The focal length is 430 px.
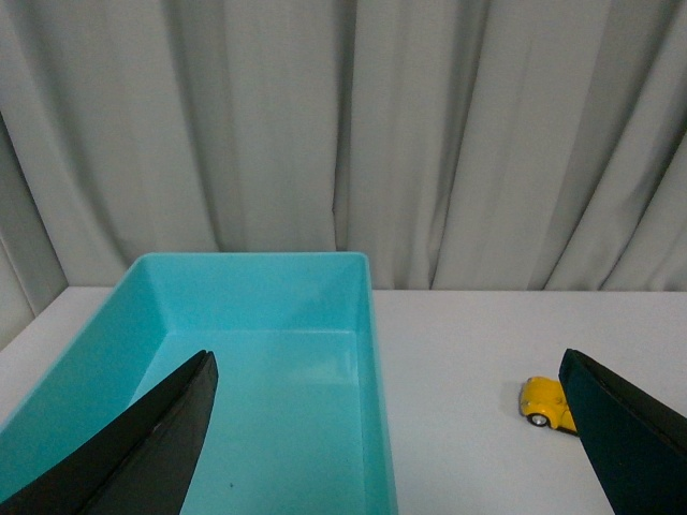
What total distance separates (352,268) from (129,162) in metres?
0.277

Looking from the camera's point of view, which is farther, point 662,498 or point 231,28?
point 231,28

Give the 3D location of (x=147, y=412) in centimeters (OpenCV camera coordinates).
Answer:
(-3.5, 2.7, 7.6)

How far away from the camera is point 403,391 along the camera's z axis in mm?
424

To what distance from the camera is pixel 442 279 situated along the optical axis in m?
0.558

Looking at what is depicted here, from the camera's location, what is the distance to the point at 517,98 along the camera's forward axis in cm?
41.7

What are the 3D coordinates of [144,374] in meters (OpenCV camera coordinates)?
(-0.205, 0.115, 0.439)

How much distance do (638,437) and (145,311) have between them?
0.453 metres

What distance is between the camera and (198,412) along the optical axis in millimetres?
89

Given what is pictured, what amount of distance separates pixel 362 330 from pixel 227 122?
0.259m

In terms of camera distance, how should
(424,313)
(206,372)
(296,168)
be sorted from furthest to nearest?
(424,313), (296,168), (206,372)

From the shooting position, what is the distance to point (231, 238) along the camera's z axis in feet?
1.742

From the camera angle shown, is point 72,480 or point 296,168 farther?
point 296,168

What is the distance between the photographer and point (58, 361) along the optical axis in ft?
1.048

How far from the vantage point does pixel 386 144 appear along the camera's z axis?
0.450 m

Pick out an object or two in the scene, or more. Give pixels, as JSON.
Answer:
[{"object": "toy", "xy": [545, 400]}]

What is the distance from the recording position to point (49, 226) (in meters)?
0.523

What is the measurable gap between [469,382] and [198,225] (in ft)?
1.151
